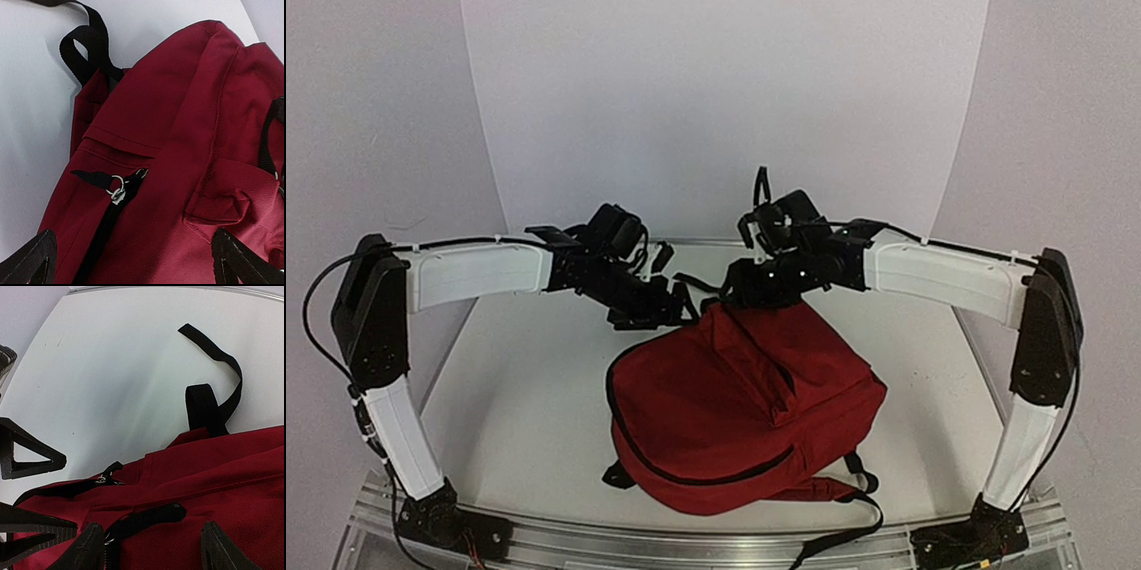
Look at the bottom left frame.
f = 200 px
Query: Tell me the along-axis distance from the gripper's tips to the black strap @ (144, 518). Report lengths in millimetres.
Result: 17 millimetres.
